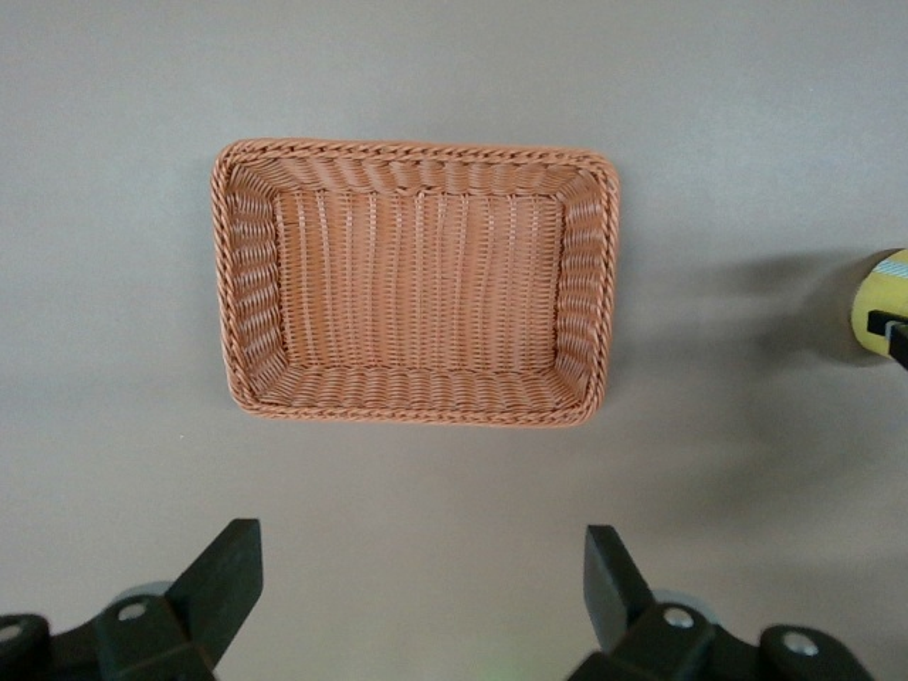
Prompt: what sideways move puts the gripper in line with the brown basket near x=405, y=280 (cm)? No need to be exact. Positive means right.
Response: -4

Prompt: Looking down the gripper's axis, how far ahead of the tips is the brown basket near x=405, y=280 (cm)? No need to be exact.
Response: 38

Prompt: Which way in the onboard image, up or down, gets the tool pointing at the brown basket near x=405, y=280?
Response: up

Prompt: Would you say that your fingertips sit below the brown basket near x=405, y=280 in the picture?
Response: yes

